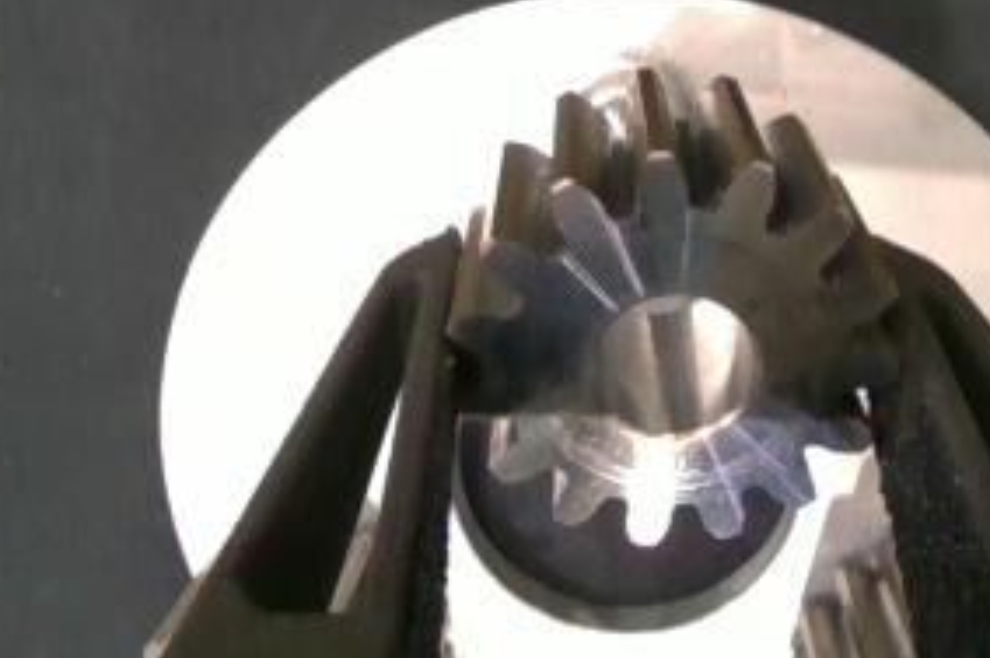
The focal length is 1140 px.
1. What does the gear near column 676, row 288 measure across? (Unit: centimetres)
4.0 centimetres
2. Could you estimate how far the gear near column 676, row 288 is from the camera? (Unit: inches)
4.1 inches
